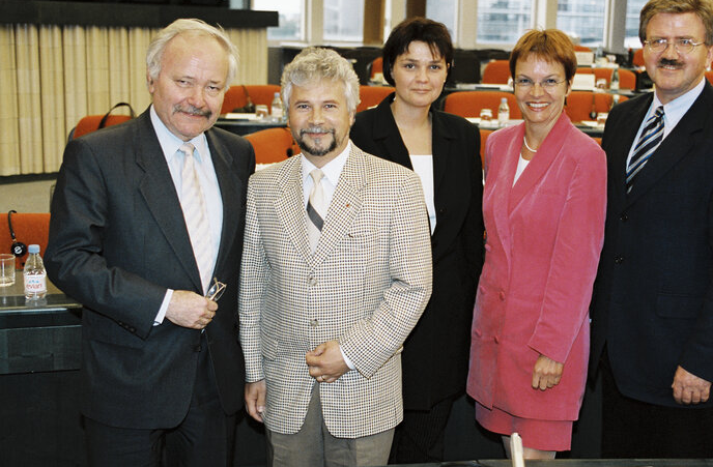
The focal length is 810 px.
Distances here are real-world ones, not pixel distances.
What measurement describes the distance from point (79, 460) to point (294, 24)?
11.7 m

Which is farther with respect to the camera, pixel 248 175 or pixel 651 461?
pixel 248 175

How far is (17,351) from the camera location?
2.67 meters

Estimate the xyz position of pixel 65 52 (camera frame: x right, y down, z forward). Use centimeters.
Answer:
(-298, -186, 831)

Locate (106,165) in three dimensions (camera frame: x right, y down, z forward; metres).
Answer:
(-0.64, -0.17, 2.07)

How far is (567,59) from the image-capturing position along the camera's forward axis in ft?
7.95

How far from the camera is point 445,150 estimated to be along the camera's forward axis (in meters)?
2.61

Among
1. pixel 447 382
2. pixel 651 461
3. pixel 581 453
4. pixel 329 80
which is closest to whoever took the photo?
pixel 651 461

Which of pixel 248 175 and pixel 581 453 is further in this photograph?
pixel 581 453

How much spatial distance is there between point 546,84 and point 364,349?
3.22 feet

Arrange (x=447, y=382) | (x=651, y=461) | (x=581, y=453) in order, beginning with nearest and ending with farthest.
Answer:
(x=651, y=461)
(x=447, y=382)
(x=581, y=453)

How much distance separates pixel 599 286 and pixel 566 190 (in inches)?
13.2

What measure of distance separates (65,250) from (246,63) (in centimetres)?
844

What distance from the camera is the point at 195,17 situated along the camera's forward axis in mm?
8995

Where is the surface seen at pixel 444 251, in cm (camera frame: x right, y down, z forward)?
(28, 6, 256)

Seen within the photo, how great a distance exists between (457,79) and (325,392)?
399 inches

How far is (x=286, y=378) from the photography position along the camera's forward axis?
7.13 feet

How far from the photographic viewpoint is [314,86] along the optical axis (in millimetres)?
2107

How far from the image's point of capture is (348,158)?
220 cm

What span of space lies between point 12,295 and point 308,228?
1187 mm

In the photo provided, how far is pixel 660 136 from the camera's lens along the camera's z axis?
7.71ft

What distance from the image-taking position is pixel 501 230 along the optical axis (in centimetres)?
241

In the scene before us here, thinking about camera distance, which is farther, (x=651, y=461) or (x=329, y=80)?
(x=329, y=80)
